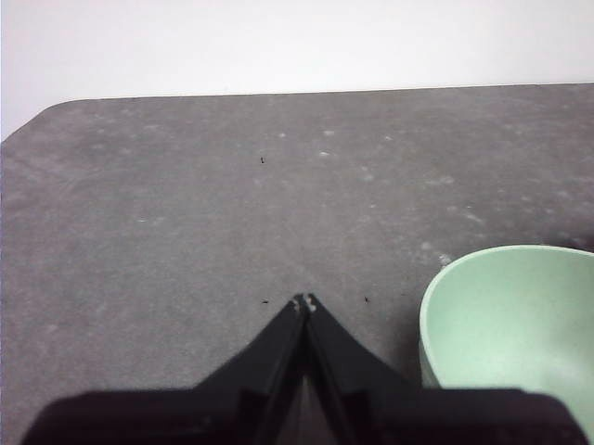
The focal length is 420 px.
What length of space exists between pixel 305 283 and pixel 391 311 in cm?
6.8

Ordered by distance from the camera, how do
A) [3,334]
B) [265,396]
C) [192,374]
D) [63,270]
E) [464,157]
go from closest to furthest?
[265,396], [192,374], [3,334], [63,270], [464,157]

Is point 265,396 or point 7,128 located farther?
point 7,128

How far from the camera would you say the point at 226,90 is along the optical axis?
0.762 metres

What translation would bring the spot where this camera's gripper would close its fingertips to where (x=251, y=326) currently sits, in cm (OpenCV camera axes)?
(-3.6, 4.4, 15.6)

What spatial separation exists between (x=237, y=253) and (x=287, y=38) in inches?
19.82

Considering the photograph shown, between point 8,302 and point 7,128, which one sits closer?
point 8,302

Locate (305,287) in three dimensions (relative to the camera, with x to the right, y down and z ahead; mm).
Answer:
(1, 50, 321)

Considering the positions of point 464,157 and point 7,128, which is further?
point 7,128

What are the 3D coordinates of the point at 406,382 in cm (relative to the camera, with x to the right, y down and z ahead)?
(2.0, 3.1, 8.2)

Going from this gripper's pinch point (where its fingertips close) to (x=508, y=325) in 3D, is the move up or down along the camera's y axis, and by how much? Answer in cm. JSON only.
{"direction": "down", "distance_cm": 3.3}

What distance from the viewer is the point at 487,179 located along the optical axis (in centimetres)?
47.3

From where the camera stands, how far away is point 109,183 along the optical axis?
470 mm

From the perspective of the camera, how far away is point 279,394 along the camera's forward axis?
0.087 meters

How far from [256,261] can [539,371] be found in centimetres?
21.0

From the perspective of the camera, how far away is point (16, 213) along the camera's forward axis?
1.368 ft

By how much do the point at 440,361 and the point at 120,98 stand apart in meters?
0.722

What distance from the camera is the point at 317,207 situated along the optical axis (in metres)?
0.423

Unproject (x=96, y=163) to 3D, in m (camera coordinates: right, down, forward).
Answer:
(-0.251, -0.072, 0.514)

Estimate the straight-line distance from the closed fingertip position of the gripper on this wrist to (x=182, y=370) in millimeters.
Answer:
160

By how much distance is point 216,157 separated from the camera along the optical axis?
0.531m

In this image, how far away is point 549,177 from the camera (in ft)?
1.563

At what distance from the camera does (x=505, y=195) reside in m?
0.441

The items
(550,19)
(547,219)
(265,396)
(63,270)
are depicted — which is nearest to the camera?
(265,396)

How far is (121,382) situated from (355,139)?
1.398 ft

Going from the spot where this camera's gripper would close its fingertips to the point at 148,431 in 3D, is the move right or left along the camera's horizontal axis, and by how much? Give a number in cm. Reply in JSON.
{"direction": "left", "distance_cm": 1.9}

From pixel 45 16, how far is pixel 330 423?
807mm
